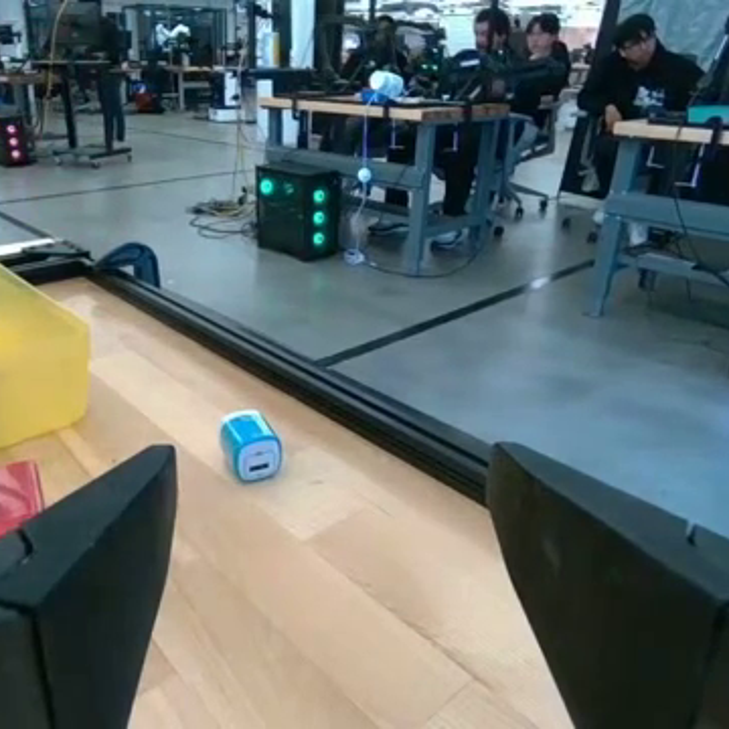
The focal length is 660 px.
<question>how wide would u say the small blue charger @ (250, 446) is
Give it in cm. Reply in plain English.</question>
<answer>Roughly 3.6 cm.</answer>
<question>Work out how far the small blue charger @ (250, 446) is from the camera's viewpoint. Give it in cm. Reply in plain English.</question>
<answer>Somewhere near 38.2 cm.</answer>
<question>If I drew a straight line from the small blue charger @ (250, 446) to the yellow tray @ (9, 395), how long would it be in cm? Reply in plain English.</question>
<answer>My estimate is 16.7 cm.</answer>
